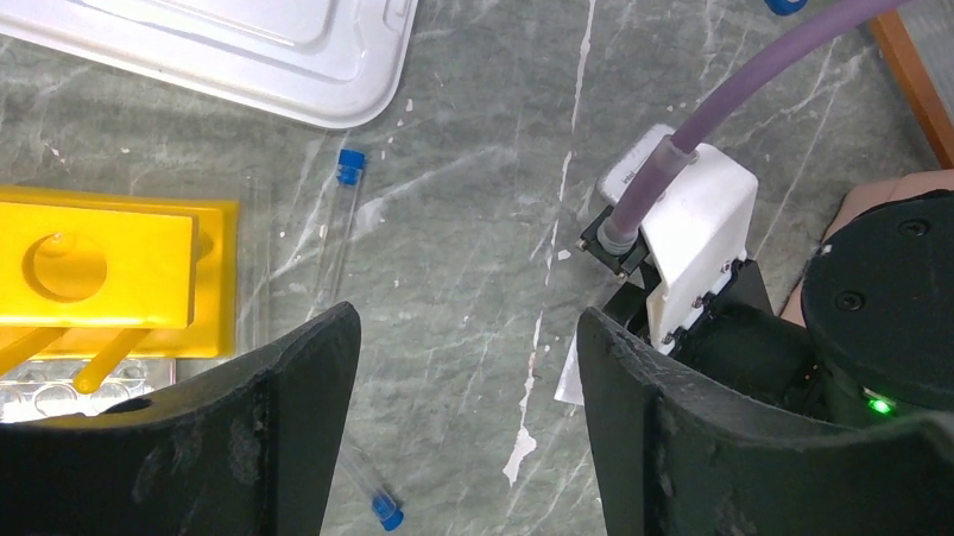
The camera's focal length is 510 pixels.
Turning the camera which way, right or left, would fail to move the tubing seen at 658,164 toward the centre of the frame?
Answer: left
A scan reads the image's pixels row by row starting from the bottom. Which does it reach first, the white lid seen at 280,37 or the tubing seen at 658,164?
Answer: the tubing
After the tubing seen at 658,164 and the white lid seen at 280,37 trade places, the white lid seen at 280,37 ends up on which side of where it started in the image, left or right?
Answer: right
Suppose a lens blur is added that grows stronger with distance from the camera. Which of the white lid seen at 280,37 or the tubing seen at 658,164 would be less blurred?
Answer: the tubing
If I nudge the white lid seen at 280,37 horizontally to increase its separation from the gripper, does it move left or right?
Answer: left
